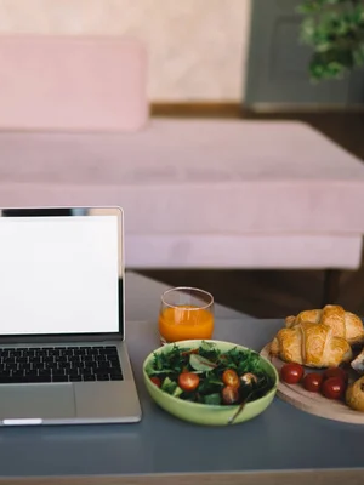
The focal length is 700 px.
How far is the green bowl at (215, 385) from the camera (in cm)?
95.6
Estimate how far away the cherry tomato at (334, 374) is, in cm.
103.4
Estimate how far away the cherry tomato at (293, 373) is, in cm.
105.0
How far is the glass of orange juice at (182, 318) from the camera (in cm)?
117.6
